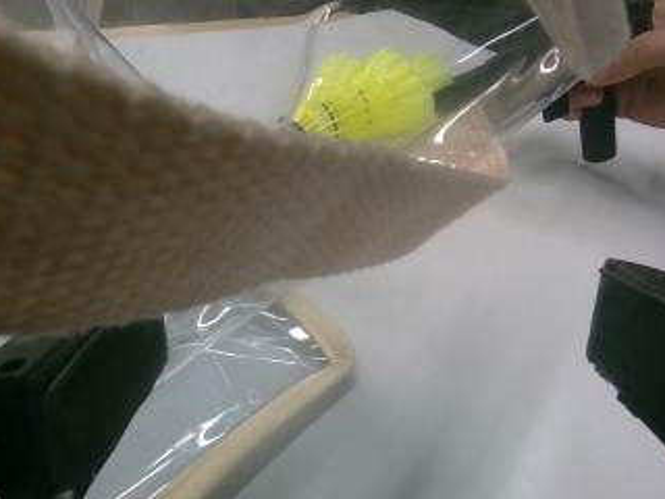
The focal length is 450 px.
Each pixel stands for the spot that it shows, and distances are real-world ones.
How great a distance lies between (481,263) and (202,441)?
0.168 m

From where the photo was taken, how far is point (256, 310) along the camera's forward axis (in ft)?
0.590

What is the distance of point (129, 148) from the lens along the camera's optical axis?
26 millimetres

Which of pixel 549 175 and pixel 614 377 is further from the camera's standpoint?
pixel 549 175

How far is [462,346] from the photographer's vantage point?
0.199m

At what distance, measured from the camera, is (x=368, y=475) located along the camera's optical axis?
0.149 meters

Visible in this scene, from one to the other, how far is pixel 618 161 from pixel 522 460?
1.064 ft

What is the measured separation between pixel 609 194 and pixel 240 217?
0.369m

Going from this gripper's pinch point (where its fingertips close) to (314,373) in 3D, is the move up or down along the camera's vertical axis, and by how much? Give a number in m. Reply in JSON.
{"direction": "down", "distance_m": 0.038}

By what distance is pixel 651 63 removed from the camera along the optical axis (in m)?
0.281

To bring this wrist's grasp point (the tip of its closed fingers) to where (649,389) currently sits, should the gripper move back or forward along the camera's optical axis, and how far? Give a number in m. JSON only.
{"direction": "back", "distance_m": 0.039}

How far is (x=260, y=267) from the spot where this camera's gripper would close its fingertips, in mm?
63

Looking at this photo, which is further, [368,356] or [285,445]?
[368,356]

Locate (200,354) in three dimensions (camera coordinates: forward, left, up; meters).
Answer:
(0.166, 0.049, -0.039)

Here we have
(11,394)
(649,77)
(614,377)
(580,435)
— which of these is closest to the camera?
(11,394)

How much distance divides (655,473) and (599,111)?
0.257 m

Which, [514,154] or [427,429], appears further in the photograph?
[514,154]

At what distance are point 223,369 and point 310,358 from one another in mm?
32

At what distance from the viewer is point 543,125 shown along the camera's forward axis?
415 mm

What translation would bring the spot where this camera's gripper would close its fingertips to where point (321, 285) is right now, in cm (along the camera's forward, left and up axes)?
(9.8, 1.4, -0.9)

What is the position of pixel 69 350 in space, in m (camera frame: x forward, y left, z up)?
(0.063, 0.037, -0.014)

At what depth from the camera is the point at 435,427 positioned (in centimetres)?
16.6

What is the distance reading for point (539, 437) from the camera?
0.171 metres

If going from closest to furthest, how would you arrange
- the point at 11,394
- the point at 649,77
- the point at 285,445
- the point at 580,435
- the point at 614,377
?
the point at 11,394 < the point at 614,377 < the point at 285,445 < the point at 580,435 < the point at 649,77

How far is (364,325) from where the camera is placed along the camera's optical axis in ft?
0.649

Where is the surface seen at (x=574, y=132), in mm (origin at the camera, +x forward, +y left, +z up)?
(417, -225, 109)

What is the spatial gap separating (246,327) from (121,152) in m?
0.157
